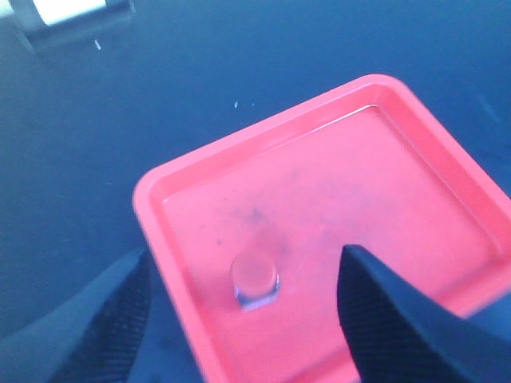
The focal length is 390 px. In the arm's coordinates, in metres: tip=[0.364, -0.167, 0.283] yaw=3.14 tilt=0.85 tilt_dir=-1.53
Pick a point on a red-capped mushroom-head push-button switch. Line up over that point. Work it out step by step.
Red-capped mushroom-head push-button switch: at (254, 279)
Spot straight below the gripper: (254, 342)
Offset right in the picture ~ 0.001 m
Offset up in the picture ~ 0.041 m
Picture right, in the arm's axes = (cos(yaw), sin(yaw)) = (cos(3.14), sin(3.14)) = (-1.000, 0.002)
Picture up, in the arm's axes = (-sin(yaw), cos(yaw)) = (-0.002, -1.000)
Move = offset right * picture right + offset up * picture up = 0.001 * (-1.000, 0.002) + 0.041 * (-0.002, -1.000) = (-0.001, -0.041) m
Target = tip + move = (0.364, -0.167) + (-0.001, -0.041) = (0.363, -0.208) m
Length of the move = sqrt((-0.001)**2 + (-0.041)**2) = 0.041 m
Already lined up (within 0.02 m)? 0.041 >= 0.02, so no
